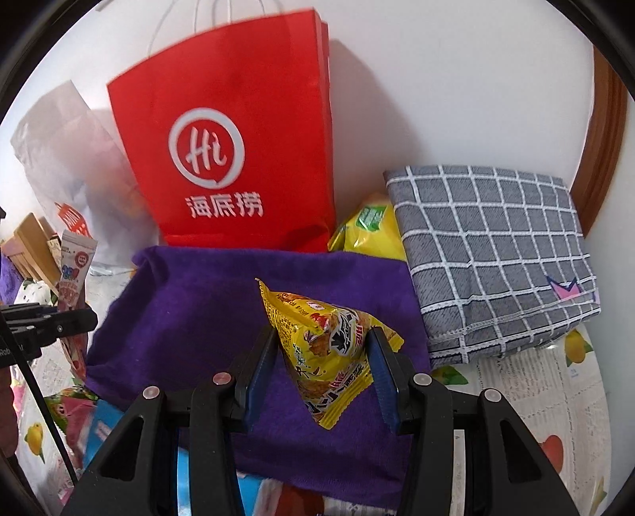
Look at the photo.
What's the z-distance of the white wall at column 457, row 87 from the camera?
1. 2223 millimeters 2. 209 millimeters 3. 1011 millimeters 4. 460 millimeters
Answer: 2
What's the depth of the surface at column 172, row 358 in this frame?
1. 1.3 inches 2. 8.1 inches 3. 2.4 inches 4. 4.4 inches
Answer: 2
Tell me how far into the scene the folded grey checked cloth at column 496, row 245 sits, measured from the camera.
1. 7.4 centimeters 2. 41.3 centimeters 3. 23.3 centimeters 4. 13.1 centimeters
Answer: 3
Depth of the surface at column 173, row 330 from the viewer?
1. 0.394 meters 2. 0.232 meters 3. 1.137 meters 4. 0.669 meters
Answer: 2
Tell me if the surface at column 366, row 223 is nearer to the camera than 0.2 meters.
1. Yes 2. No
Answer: 2
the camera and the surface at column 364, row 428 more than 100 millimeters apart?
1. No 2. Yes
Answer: 2
